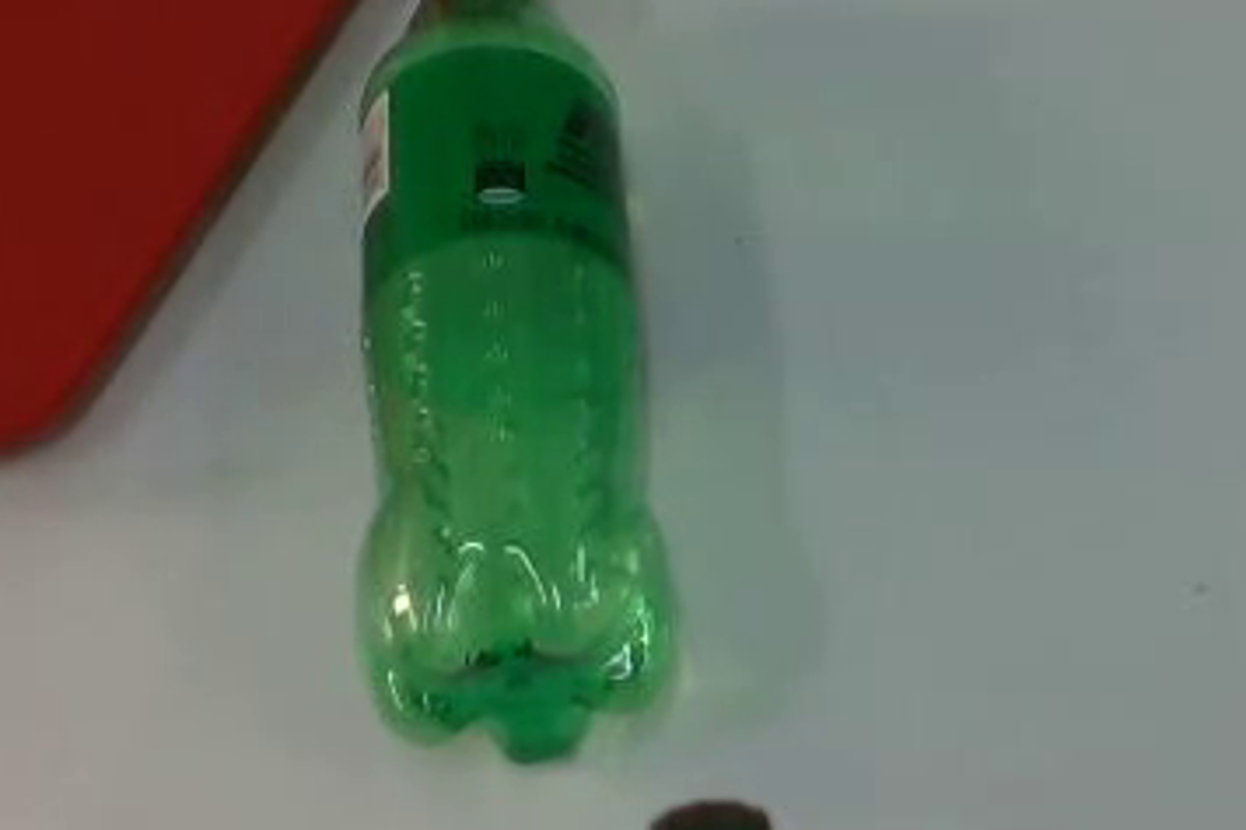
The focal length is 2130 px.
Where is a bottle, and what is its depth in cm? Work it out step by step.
Pixel: (512, 555)
Endpoints: (365, 322), (638, 322)
Apparent span = 638 − 365 = 273 px
True span ≈ 5.7 cm
Depth = focal length × true span ÷ apparent span = 2130 × 5.7 ÷ 273 = 44.5 cm
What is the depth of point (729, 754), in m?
0.437
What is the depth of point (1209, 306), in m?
0.512
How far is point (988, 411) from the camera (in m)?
0.492
